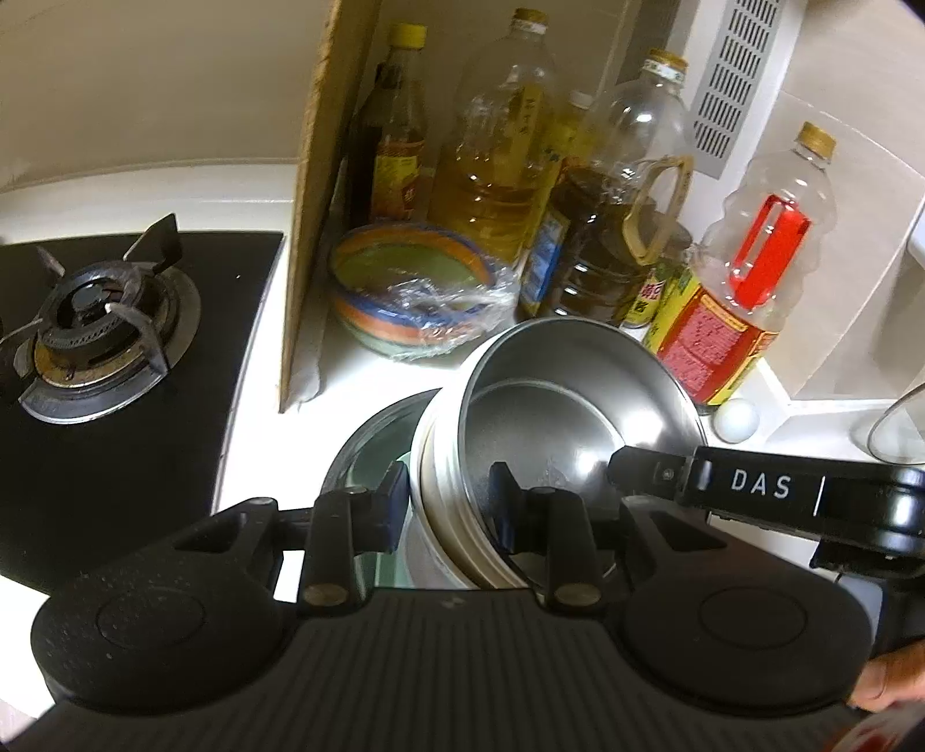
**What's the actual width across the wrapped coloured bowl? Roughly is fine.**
144 mm

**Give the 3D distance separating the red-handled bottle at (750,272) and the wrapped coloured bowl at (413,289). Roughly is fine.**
264 mm

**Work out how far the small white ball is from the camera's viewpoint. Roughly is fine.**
344 mm

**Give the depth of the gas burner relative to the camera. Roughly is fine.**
257 mm

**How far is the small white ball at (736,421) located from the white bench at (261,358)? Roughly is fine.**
432 mm

